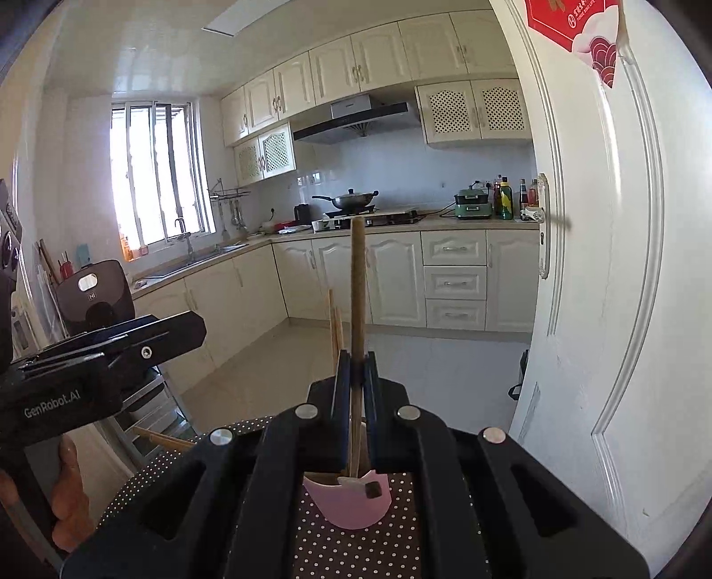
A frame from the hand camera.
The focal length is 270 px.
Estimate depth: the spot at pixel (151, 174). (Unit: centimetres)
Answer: 164.0
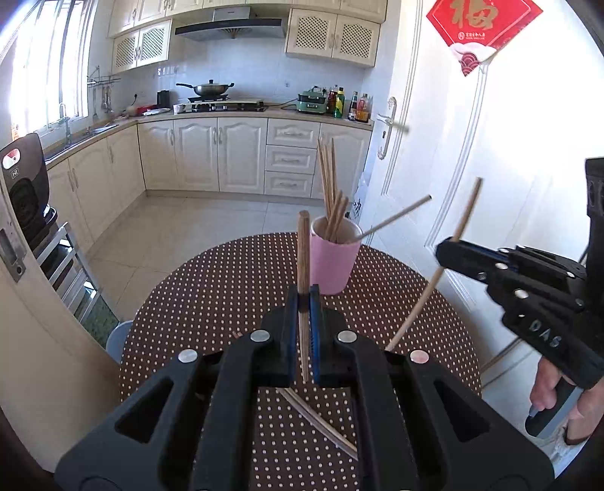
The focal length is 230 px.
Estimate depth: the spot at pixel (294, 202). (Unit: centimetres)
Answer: 200.8
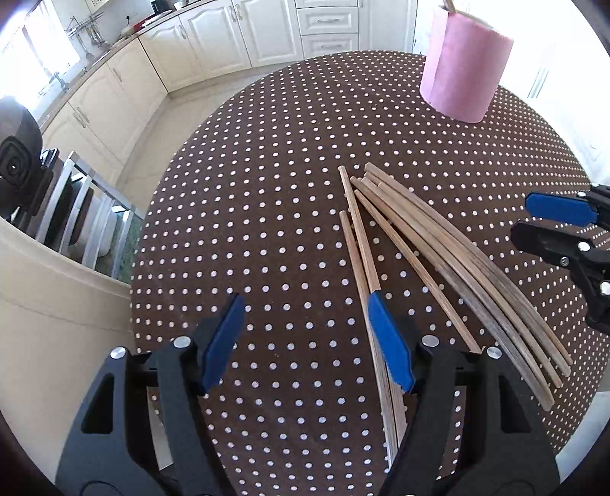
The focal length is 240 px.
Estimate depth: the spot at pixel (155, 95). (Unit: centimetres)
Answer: 134.4
